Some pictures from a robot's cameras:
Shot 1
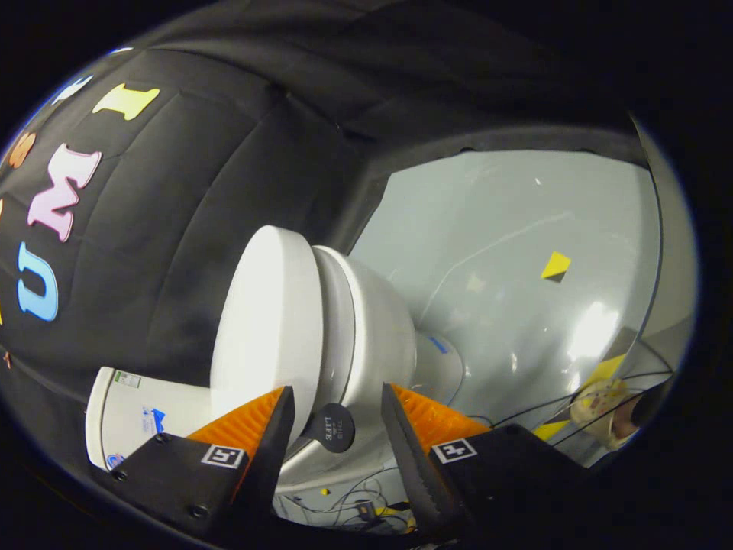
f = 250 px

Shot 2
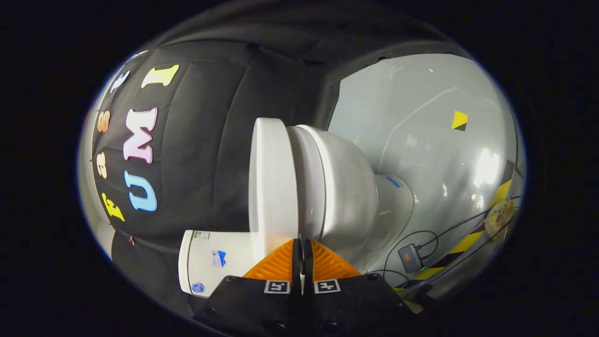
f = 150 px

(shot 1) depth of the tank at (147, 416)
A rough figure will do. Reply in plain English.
The camera is 243 mm from the tank at (147, 416).
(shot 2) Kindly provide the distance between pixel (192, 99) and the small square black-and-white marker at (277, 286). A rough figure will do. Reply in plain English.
I get 889 mm.
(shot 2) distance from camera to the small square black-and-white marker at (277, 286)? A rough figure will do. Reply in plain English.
Somewhere near 59 mm.
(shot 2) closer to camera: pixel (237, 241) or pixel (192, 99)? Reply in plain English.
Pixel (237, 241) is closest.
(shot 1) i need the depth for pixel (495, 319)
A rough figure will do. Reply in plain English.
Pixel (495, 319) sits about 342 mm away.
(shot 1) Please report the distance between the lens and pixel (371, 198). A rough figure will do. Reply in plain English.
890 mm or so.
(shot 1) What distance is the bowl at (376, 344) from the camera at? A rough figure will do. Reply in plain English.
Estimated at 165 mm.
